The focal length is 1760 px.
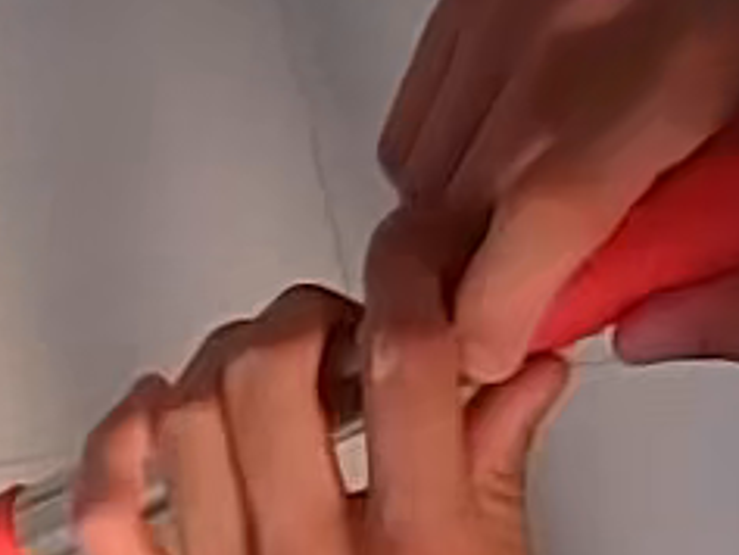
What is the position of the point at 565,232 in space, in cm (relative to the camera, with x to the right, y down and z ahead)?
(3.7, -0.8, 33.3)

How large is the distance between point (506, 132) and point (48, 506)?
136mm

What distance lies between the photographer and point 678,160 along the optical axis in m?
0.335

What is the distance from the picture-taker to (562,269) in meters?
0.333

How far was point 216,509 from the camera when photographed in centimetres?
34.3

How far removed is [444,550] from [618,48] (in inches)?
3.98

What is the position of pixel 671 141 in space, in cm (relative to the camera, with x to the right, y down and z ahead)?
(5.7, -2.5, 33.6)

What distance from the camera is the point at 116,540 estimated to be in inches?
13.81

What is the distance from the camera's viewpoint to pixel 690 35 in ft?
1.106

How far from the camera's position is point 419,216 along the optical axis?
0.360 m

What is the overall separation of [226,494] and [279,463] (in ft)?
0.048

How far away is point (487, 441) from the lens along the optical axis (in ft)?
1.147

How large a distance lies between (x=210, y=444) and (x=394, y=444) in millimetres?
39

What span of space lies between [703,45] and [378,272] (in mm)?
76

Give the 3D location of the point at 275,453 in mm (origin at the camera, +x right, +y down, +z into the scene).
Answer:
(-18, 34, 336)

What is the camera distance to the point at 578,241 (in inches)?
13.11

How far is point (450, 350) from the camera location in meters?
0.335

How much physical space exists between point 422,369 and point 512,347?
0.71 inches
